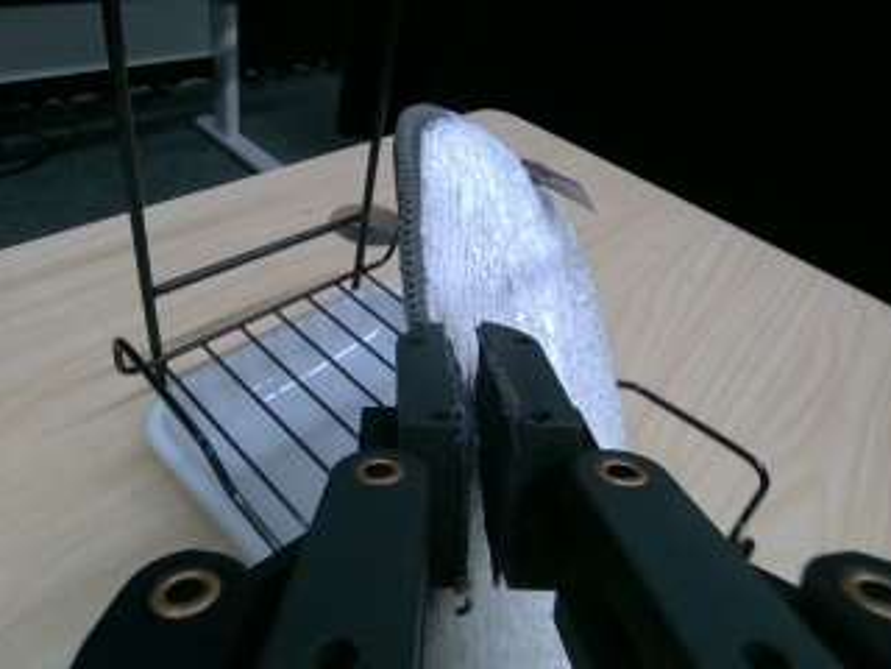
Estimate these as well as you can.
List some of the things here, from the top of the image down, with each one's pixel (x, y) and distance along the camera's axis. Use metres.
1. black wire rack: [265, 402]; 0.258 m
2. white plastic tray: [282, 408]; 0.257 m

